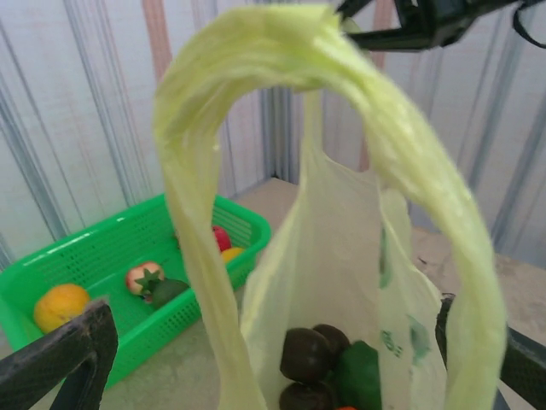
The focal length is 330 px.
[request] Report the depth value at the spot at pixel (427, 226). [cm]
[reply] The spot at pixel (427, 226) sits about 74.1 cm away.
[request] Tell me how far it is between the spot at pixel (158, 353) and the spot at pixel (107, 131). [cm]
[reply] Looks like 37.2 cm.
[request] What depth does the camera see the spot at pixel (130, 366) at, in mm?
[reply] Its depth is about 429 mm.
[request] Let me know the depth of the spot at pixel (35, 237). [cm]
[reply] It's 52.8 cm away.
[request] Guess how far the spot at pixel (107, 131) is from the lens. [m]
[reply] 0.570 m.
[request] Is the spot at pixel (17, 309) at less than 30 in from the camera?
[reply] yes
